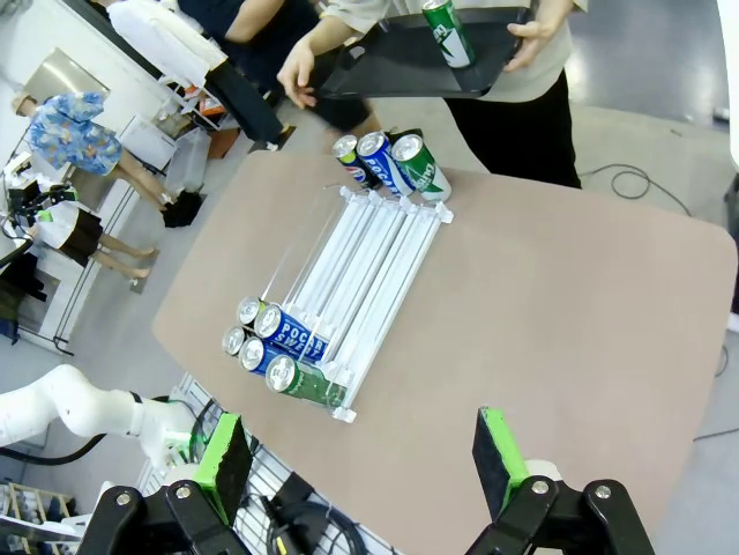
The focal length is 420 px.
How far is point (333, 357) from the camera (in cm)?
69.4
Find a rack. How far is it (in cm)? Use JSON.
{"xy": [350, 288], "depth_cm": 73.6}
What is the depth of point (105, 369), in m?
2.920
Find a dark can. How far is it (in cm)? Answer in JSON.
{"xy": [275, 326], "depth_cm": 60.1}
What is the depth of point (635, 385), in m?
0.446
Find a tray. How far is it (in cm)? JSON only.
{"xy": [396, 60], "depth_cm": 74.1}
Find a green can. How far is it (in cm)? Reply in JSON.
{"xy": [450, 35], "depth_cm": 57.1}
